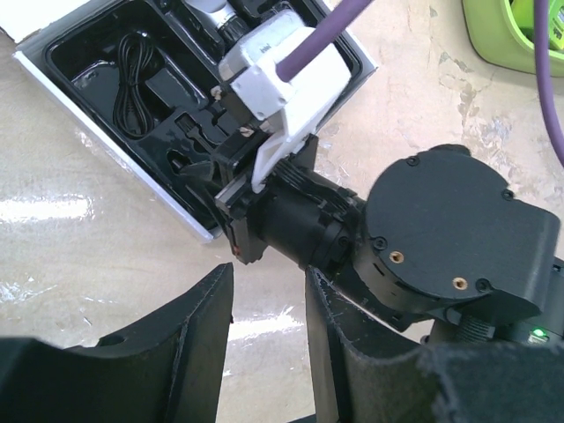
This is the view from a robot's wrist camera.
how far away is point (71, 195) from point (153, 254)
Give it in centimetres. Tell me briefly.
Straight-line distance, point (153, 254) to point (71, 195): 9.0 centimetres.
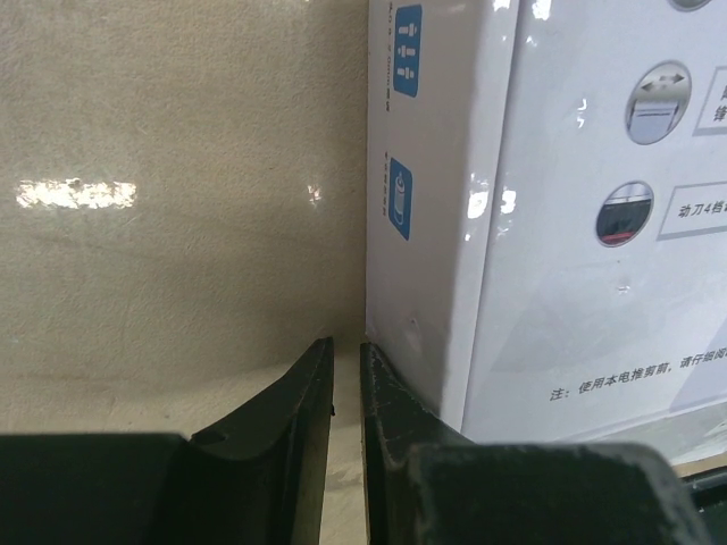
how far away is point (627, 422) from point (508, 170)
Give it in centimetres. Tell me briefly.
Straight-line distance, point (508, 170) to point (627, 422): 9.9 centimetres.
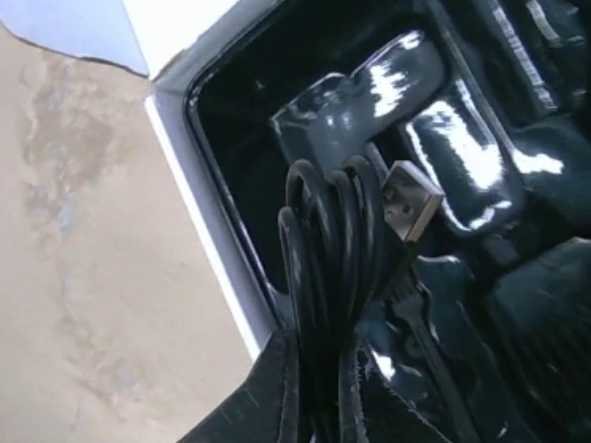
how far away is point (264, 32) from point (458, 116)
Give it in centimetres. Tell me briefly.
Straight-line distance, point (458, 116) to point (264, 32): 8.1 centimetres.
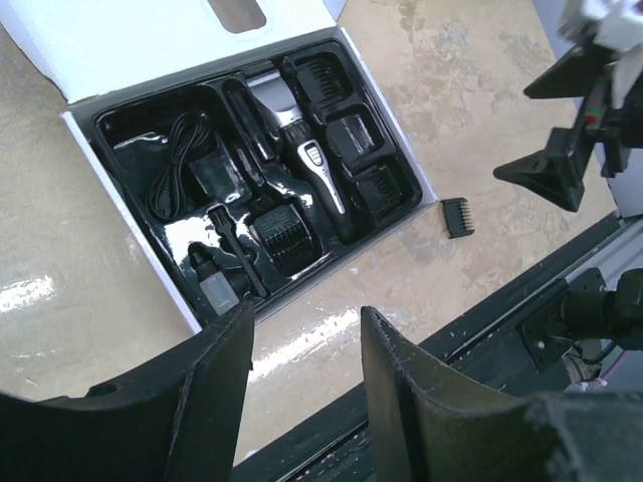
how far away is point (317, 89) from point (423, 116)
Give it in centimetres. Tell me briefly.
Straight-line distance, point (423, 116) to point (317, 89): 17.8 centimetres.
